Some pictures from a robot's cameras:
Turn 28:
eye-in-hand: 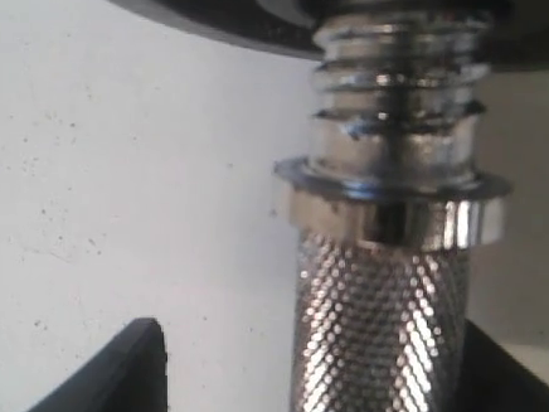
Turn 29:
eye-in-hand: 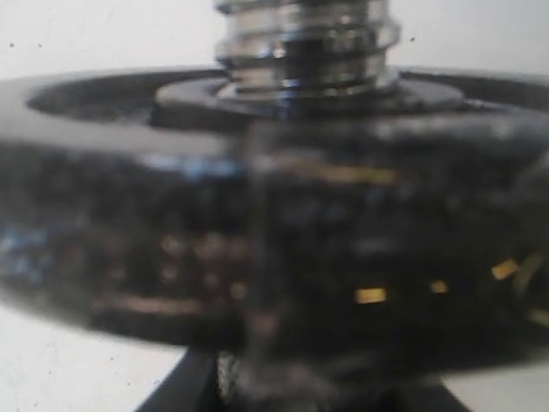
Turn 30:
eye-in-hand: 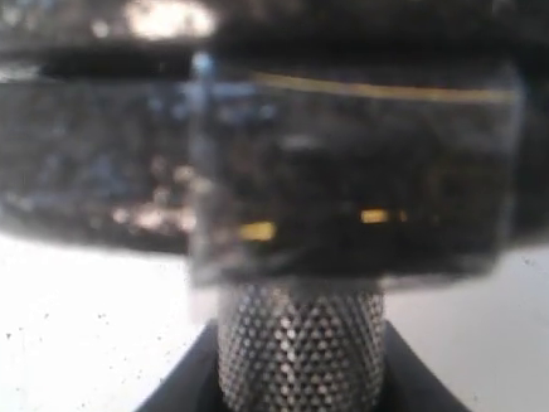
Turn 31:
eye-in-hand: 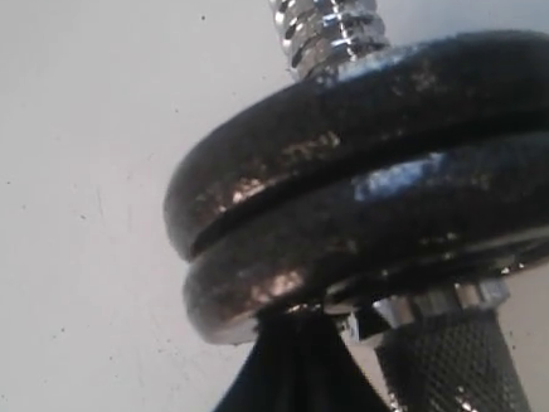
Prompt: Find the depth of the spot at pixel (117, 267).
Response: Roughly 22.9 centimeters

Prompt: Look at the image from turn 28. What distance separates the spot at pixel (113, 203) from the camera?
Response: Roughly 16.9 centimeters

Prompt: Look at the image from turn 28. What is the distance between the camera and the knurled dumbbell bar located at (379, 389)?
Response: Roughly 8.5 centimeters

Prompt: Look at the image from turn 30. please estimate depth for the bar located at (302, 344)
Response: Roughly 7.9 centimeters

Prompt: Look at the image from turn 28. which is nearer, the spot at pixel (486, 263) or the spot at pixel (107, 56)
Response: The spot at pixel (486, 263)

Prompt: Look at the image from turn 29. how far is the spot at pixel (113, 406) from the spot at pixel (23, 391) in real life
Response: Roughly 3.1 centimeters

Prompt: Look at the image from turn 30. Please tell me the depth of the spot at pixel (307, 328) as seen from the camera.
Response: Roughly 7.9 centimeters

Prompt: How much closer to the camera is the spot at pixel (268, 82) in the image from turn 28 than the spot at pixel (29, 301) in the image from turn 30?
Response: 4.7 centimeters

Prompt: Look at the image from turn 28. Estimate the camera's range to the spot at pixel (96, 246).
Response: Roughly 17.4 centimeters

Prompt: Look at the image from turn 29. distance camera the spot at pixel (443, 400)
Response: Roughly 8.6 centimeters

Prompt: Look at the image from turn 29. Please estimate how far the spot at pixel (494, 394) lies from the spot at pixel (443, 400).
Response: Roughly 8.6 centimeters

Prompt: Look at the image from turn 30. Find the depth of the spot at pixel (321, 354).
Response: Roughly 8.0 centimeters

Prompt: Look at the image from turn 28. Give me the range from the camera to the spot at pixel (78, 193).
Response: Roughly 17.2 centimeters

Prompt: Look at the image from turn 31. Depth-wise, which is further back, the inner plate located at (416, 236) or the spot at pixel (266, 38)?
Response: The spot at pixel (266, 38)

